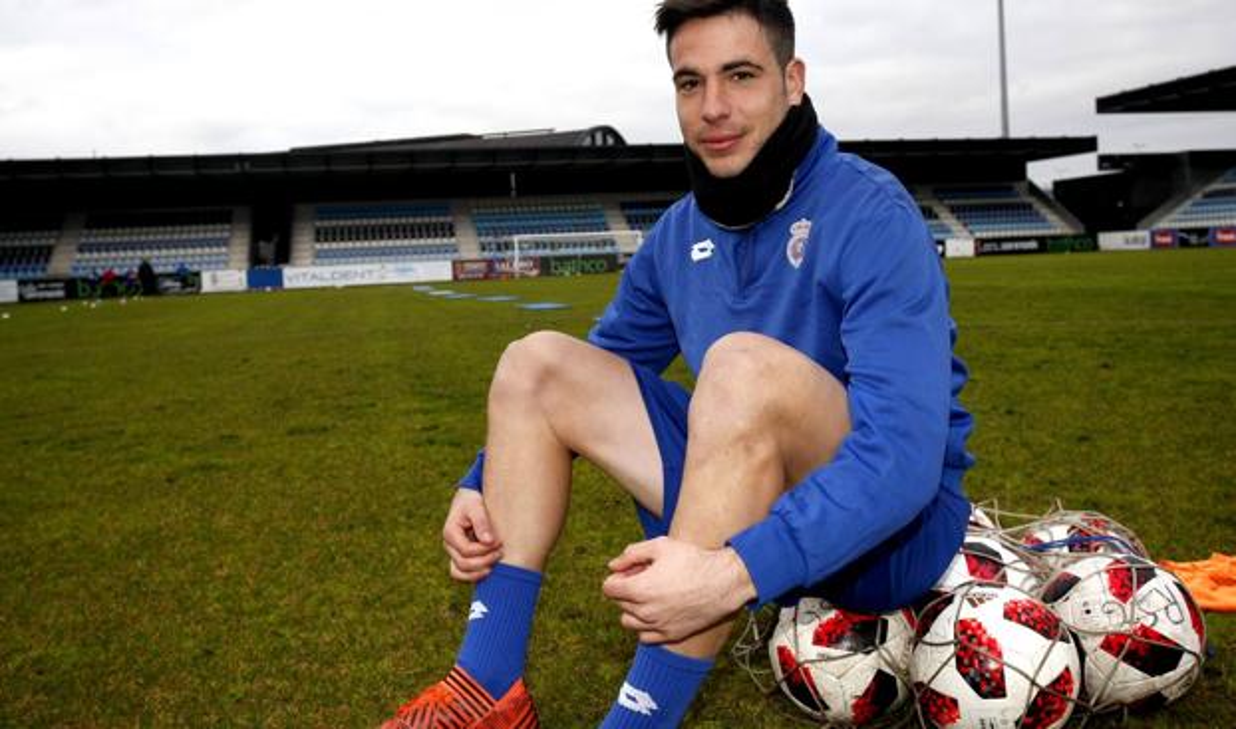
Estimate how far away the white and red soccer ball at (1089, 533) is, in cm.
270.9
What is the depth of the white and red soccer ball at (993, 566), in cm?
246.7
